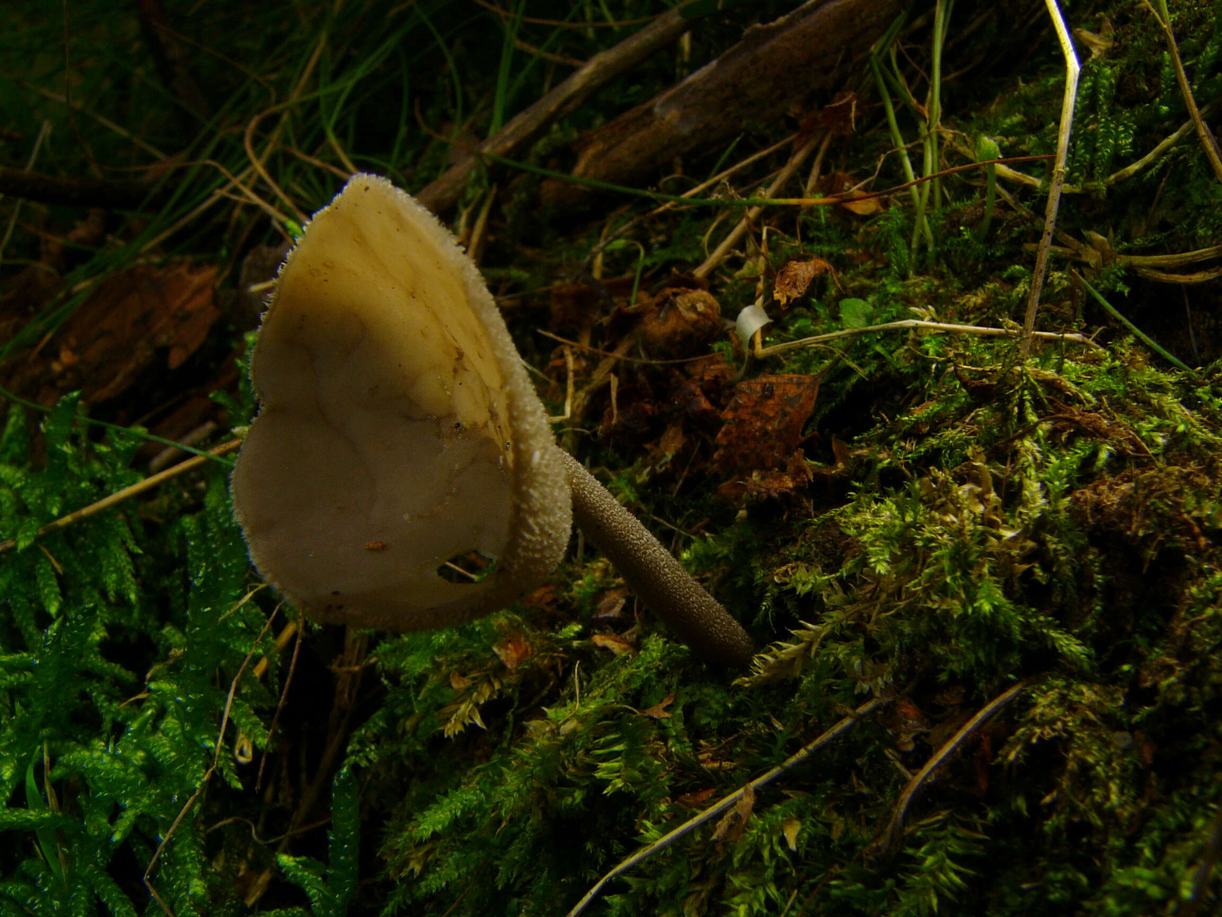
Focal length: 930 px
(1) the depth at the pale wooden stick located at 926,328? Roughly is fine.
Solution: 8 cm
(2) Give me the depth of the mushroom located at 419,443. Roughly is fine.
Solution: 6 cm
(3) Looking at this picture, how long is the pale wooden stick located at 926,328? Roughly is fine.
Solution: 3 cm
